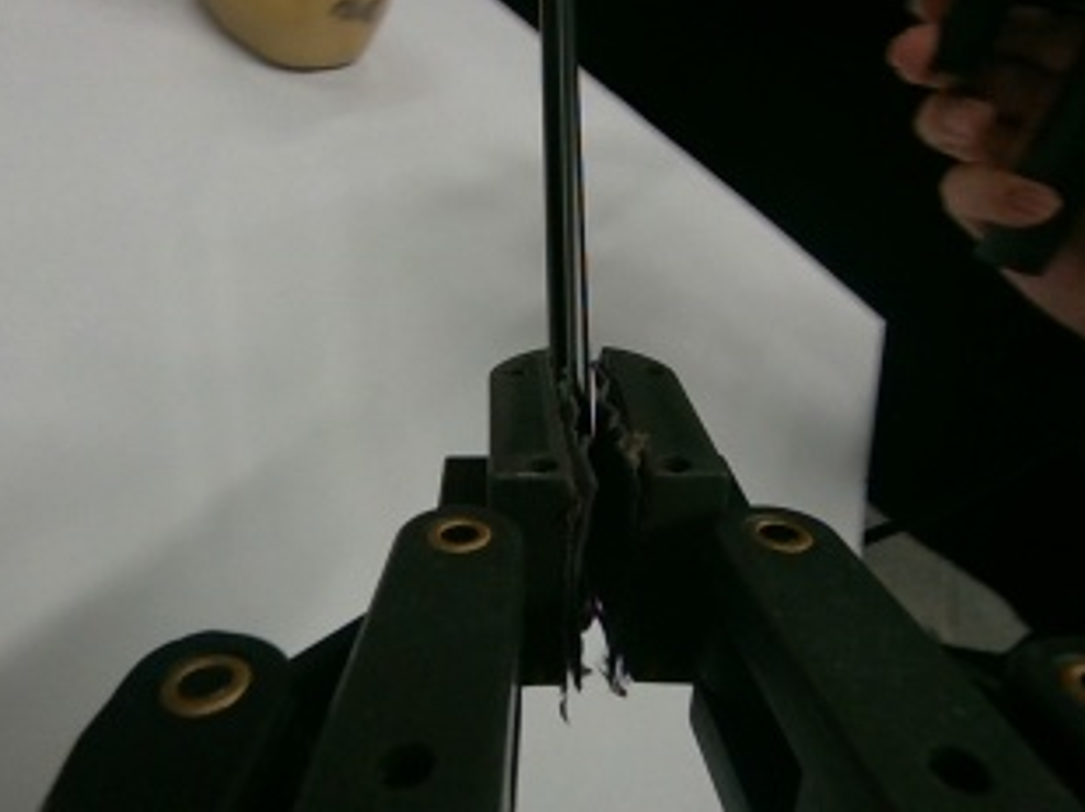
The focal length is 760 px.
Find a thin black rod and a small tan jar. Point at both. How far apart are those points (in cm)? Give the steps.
Thin black rod: pixel (572, 306), depth ≈ 11.4 cm
Small tan jar: pixel (306, 15), depth ≈ 31.7 cm
Difference in the image plane ≈ 17.2 cm
Depth difference = 31.7 - 11.4 = 20.3 cm
Total distance = √(difference in the image plane² + depth difference²) = √(17.2² + 20.3²) = 26.6 cm
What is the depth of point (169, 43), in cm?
30.1
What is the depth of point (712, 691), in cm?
7.9
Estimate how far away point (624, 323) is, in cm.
34.1
